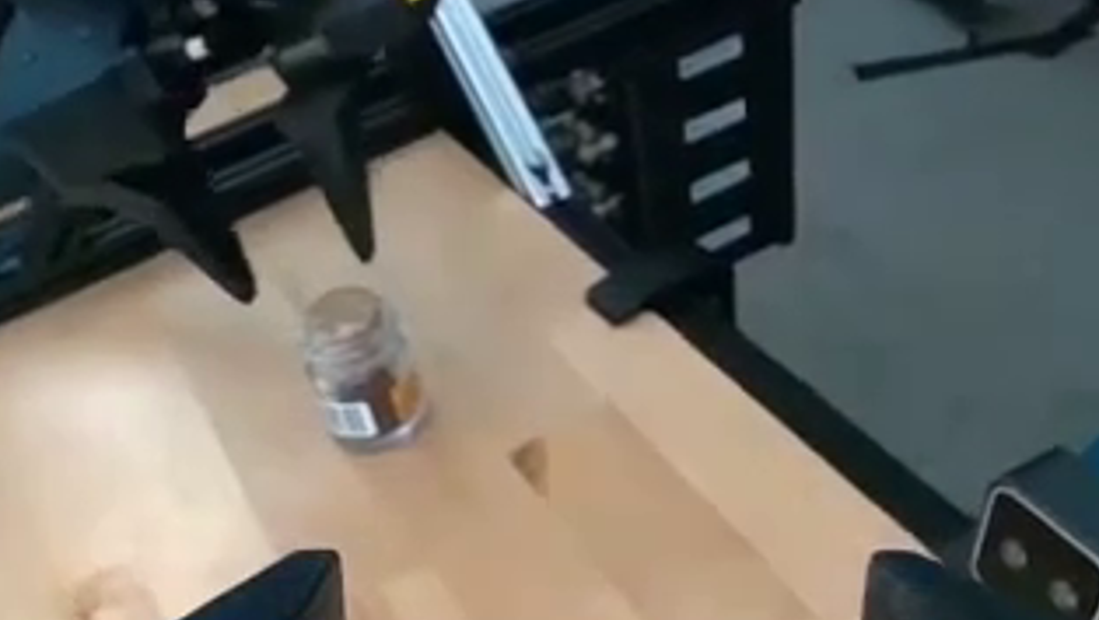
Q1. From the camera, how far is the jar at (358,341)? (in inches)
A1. The estimated depth of the jar at (358,341) from the camera is 16.9 in.

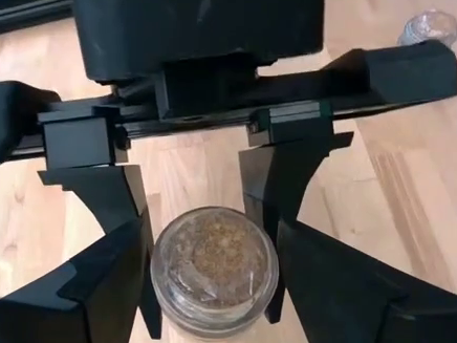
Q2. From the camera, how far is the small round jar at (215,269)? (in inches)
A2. The estimated depth of the small round jar at (215,269) from the camera is 4.0 in.

